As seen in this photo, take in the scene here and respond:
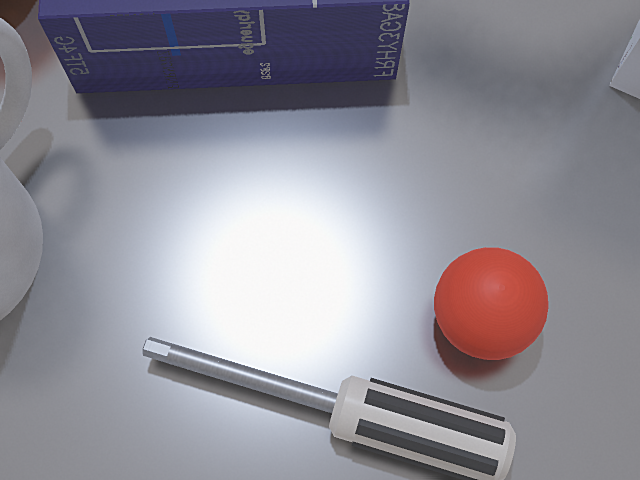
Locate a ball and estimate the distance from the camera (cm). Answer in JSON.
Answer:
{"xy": [491, 303], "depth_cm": 31.3}

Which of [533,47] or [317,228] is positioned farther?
[533,47]

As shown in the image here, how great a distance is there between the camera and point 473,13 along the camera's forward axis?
0.40 metres

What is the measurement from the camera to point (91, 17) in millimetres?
332

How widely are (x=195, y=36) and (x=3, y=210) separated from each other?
10.1 cm

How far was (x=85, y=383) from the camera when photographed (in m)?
0.34

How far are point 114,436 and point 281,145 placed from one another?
0.454 feet

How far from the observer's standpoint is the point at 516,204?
37.1 centimetres

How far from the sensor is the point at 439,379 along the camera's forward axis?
1.136ft

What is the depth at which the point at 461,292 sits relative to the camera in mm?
319

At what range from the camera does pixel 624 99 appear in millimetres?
388

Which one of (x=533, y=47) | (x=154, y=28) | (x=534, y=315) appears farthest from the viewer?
(x=533, y=47)

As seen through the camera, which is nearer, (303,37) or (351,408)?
(351,408)

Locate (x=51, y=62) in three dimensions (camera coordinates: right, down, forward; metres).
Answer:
(-0.120, -0.079, 0.392)

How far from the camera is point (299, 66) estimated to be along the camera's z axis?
1.228ft

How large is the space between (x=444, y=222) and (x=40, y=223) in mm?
168

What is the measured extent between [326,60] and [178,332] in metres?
0.13

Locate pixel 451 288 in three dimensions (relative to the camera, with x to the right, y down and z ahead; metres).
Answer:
(0.048, 0.018, 0.323)
